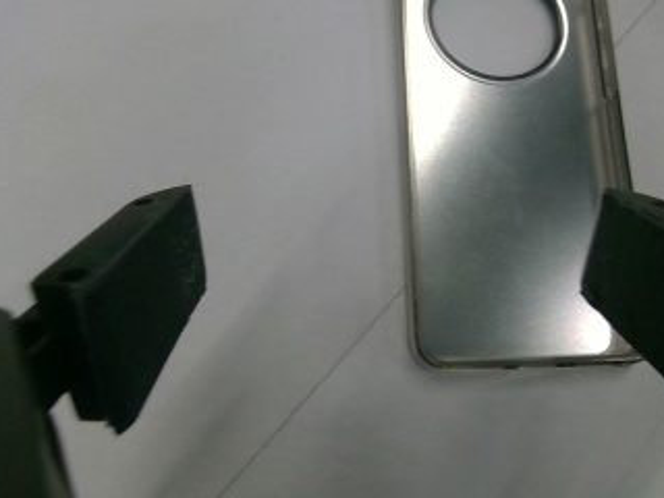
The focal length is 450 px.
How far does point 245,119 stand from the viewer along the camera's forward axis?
16.0 centimetres

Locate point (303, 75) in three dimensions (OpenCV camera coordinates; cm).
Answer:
(-1.0, -6.3, 16.4)

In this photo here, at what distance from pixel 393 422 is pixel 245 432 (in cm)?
4.5

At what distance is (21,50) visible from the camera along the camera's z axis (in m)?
0.16

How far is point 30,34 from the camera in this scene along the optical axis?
164 millimetres

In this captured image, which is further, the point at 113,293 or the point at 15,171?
the point at 15,171

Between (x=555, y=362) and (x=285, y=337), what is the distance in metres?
0.09

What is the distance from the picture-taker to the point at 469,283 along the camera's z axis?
149mm

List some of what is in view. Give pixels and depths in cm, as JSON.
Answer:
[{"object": "case", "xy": [507, 198], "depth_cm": 15.6}]

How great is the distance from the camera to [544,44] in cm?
17.0

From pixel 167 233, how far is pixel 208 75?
10.1 centimetres

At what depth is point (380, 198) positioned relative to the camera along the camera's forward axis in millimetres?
155

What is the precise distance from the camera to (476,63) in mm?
167

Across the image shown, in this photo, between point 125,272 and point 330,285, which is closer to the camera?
point 125,272

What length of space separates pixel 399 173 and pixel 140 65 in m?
0.10

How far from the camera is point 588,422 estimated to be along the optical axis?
140 millimetres

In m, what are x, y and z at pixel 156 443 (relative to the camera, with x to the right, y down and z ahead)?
(-0.051, 0.057, 0.136)

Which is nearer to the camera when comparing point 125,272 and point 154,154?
point 125,272
